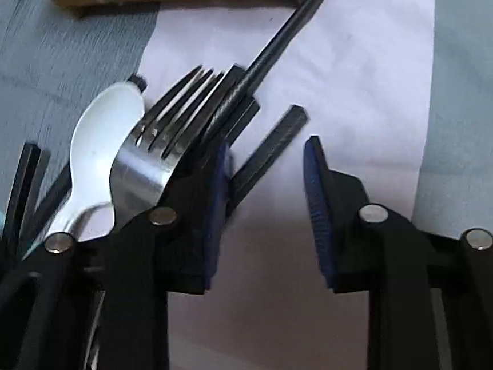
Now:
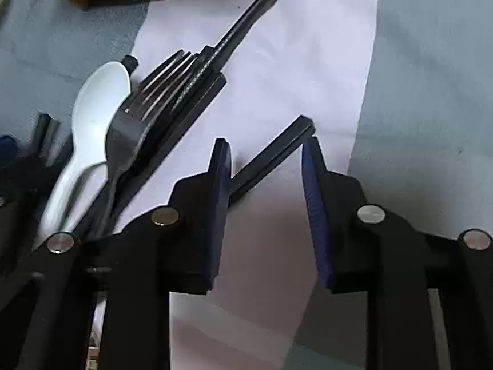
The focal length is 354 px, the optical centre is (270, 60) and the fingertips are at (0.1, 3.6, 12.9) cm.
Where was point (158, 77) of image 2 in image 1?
[175, 101]
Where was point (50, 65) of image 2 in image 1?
[36, 82]
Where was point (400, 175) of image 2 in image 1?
[468, 209]
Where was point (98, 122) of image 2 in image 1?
[101, 153]
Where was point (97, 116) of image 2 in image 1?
[100, 147]
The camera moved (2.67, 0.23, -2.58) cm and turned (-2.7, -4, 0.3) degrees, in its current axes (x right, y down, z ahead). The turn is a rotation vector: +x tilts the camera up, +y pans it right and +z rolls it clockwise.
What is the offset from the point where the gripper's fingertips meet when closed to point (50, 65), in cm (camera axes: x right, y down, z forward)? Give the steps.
Same point in image 1: (36, 82)
Lens distortion: large, but it mostly cancels out here
Corrected for the turn = (36, 82) rotated by (2.7, 4, -0.3) degrees = (70, 66)
Shift in x = 70 − 50 = 20 px
Pixels from centre = 70 − 270 = -200 px
Depth = (focal length × move right − pixels from centre × move ahead) / shift = (354 × 2.67 − (-200) × (-2.58)) / 20 = (945.18 − 516) / 20 = 429.18 / 20 = 21.5 cm
Right of the camera ≈ -15.6 cm
Down from the camera ≈ 0.4 cm
From the fingertips = (right, down, depth) − fingertips = (-15.6, 0.4, 21.5) − (0.1, 3.6, 12.9) = (-15.7, -3.2, 8.6) cm
Between the fingers? no
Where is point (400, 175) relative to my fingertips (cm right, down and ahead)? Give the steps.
Same point in image 1: (468, 209)
Lens distortion: too large to triangulate
Estimated depth ≈ 12.3 cm
Right of the camera ≈ 5.0 cm
Down from the camera ≈ 4.4 cm
From the fingertips = (right, down, depth) − fingertips = (5.0, 4.4, 12.3) − (0.1, 3.6, 12.9) = (4.9, 0.8, -0.6) cm
Between the fingers? maybe
